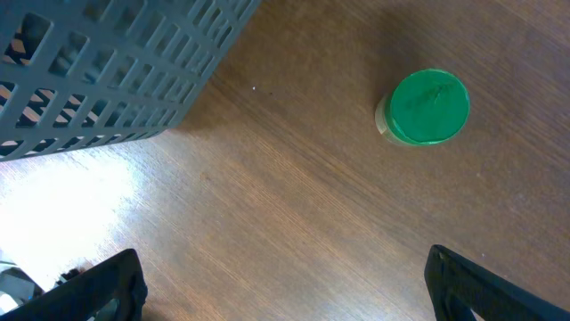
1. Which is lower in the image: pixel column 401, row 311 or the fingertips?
pixel column 401, row 311
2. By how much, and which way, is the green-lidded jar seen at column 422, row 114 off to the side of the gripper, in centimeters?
12.0 cm to the right
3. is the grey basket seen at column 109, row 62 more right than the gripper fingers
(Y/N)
N
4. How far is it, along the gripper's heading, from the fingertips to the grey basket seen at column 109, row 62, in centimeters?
roughly 12.1 cm
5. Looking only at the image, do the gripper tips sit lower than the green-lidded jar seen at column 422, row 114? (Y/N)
Y
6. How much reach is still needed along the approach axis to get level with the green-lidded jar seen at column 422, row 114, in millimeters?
roughly 175 mm
